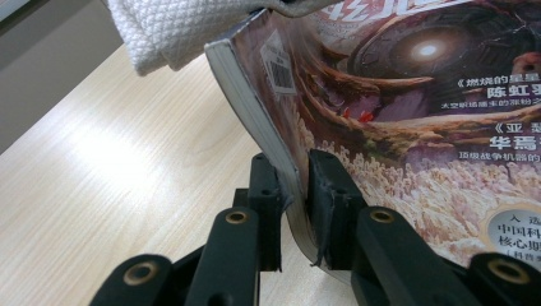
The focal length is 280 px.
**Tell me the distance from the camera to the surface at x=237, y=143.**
0.212 m

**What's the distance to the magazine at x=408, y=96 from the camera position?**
0.162 m

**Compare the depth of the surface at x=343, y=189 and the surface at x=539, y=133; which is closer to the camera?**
the surface at x=343, y=189

